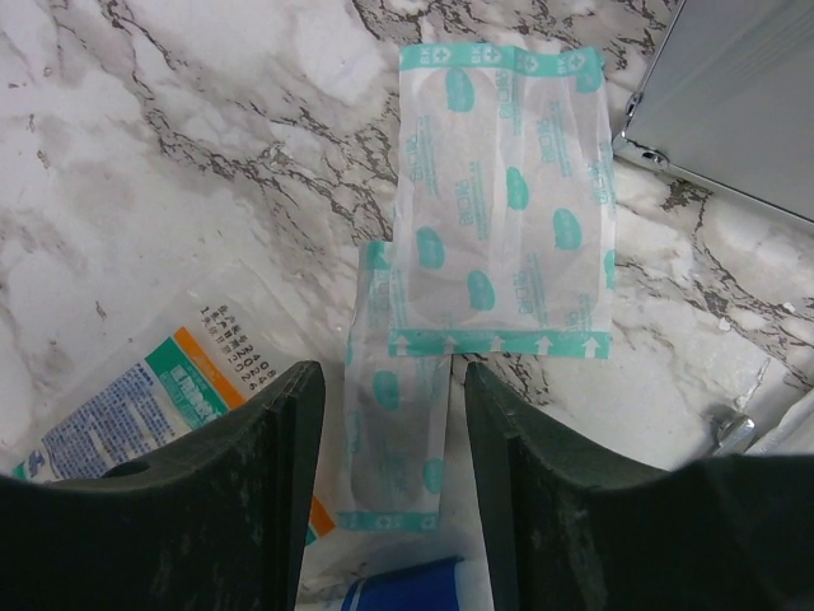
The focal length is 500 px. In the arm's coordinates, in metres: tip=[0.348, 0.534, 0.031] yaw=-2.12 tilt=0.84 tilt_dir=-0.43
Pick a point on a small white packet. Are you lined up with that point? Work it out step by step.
Small white packet: at (397, 395)
Spot straight below the gripper: (391, 374)
Offset right in the image: about 0.001 m
Offset up in the image: about -0.006 m
Image right, in the arm's axes = (cos(yaw), sin(yaw)) = (cos(-2.12), sin(-2.12)) = (-0.522, -0.853)
Image up, in the arm's axes = (-sin(yaw), cos(yaw)) = (0.853, -0.522)
Move = offset right * image right + offset up * image up = 0.001 * (-0.522, -0.853) + (-0.006) * (0.853, -0.522) = (-0.006, 0.002) m
Target = tip + move = (0.348, 0.534) + (-0.006, 0.002) = (0.342, 0.536) m
Length of the move = sqrt((-0.006)^2 + 0.002^2) = 0.006 m
Lined up (within 0.02 m)? 0.006 < 0.02, so yes
